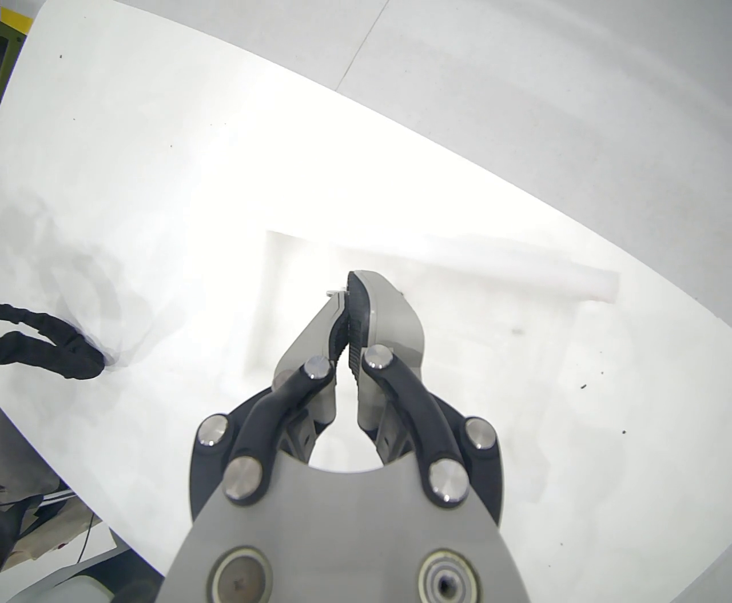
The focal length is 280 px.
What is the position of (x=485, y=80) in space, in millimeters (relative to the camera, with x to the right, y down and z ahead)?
(376, -614, 749)

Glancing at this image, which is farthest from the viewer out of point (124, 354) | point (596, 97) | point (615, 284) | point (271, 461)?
point (596, 97)

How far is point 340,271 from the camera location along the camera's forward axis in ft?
0.780

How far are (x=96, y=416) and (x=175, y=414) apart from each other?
12.9cm

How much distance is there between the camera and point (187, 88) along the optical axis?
26.0cm

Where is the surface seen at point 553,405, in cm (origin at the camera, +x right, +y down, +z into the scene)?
(15.9, 9.2, 21.0)

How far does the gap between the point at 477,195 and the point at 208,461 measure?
232 mm

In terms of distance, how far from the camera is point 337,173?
237 mm

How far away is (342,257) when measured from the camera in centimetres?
23.7

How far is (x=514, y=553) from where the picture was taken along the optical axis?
0.229 m

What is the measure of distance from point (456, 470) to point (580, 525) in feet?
0.946

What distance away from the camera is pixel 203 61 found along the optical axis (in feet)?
0.836

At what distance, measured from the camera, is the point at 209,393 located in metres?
0.282

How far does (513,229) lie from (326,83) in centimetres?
89.5

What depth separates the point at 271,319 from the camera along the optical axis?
0.854ft

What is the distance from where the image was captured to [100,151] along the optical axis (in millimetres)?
288

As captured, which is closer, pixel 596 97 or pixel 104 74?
pixel 104 74

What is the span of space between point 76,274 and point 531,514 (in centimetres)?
53.9

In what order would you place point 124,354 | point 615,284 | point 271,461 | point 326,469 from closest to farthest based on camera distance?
point 271,461, point 615,284, point 326,469, point 124,354

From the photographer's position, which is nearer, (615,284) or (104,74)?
(615,284)

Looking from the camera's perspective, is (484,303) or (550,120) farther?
(550,120)

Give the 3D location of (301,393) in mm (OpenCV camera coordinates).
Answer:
(-16, 29, 77)

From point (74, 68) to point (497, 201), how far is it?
499mm
